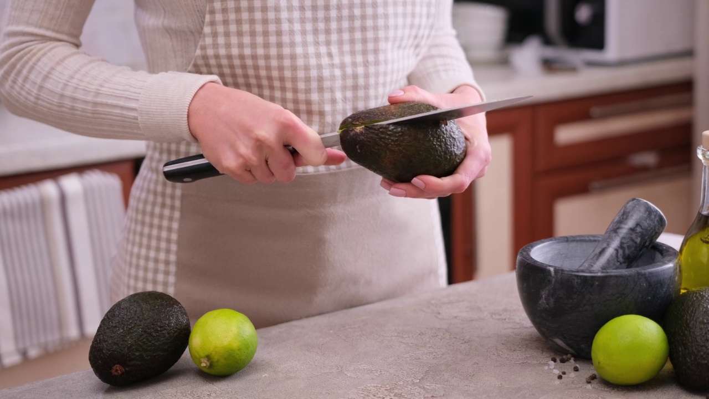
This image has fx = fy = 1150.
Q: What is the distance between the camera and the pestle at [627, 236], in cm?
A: Roughly 93.4 centimeters from the viewpoint.
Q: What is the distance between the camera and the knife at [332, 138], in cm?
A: Roughly 97.7 centimeters from the viewpoint.
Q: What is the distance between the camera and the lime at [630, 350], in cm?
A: Roughly 85.8 centimeters from the viewpoint.
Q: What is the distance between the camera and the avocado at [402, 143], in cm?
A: Roughly 93.2 centimeters from the viewpoint.
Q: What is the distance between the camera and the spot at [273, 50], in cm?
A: Roughly 107.5 centimeters from the viewpoint.
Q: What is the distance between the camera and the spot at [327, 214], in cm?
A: Roughly 111.6 centimeters from the viewpoint.
